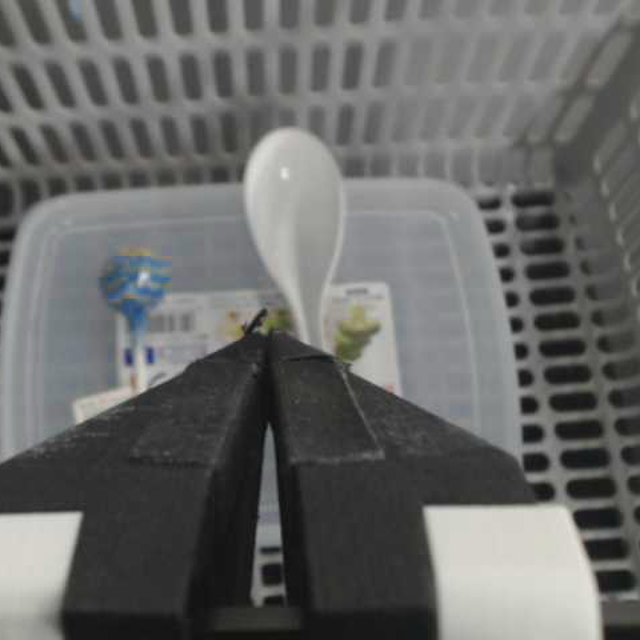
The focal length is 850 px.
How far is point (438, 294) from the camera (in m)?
0.361
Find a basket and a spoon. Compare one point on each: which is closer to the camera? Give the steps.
Basket: pixel (574, 112), depth ≈ 44.9 cm
Spoon: pixel (292, 176), depth ≈ 35.7 cm
Comparison: 35.7 < 44.9
Closer to the camera: spoon
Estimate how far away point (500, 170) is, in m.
0.475
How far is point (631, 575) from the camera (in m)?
0.395
